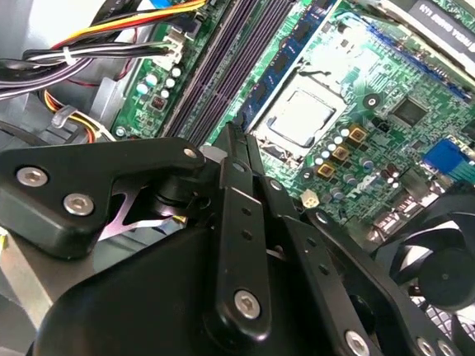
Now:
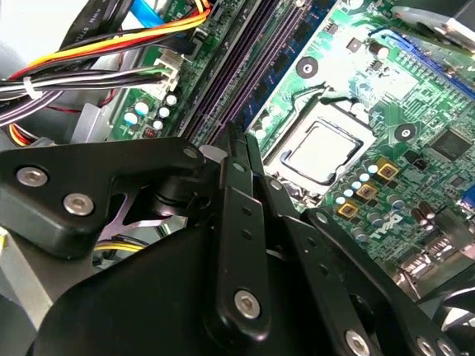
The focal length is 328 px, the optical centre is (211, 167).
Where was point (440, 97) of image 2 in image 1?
[398, 71]
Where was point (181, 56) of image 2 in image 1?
[185, 35]
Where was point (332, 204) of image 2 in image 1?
[313, 166]
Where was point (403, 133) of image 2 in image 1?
[370, 102]
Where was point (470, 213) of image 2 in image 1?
[430, 173]
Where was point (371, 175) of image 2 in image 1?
[344, 138]
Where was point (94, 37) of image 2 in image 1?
[118, 15]
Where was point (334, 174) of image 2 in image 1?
[313, 138]
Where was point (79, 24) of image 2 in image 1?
[107, 5]
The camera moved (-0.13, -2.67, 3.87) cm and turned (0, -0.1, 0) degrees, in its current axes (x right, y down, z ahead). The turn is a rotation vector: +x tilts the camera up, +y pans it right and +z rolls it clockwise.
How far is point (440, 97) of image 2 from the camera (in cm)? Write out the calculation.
Same point in image 1: (398, 71)
Lens distortion: small
Corrected for the turn = (398, 71) rotated by (0, 0.1, 0) degrees = (399, 71)
Disparity in x = 399 - 440 = -41 px
Pixels from centre = 399 - 211 = 188 px
Depth = (focal length * move right - pixels from centre * move ahead) / disparity = (328 * (-0.13) - 188 * 3.87) / (-41) = (-42.64 - 727.56) / (-41) = -770.2 / (-41) = 18.8 cm
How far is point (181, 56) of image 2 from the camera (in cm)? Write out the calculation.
Same point in image 1: (185, 35)
Lens distortion: small
Corrected for the turn = (185, 35) rotated by (0, 0.1, 0) degrees = (186, 35)
Disparity in y = 35 - 56 = -21 px
Pixels from centre = 35 - 167 = -132 px
Depth = (focal length * move down - pixels from centre * move ahead) / disparity = (328 * (-2.67) - (-132) * 3.87) / (-21) = (-875.76 - (-510.84)) / (-21) = -364.92 / (-21) = 17.4 cm
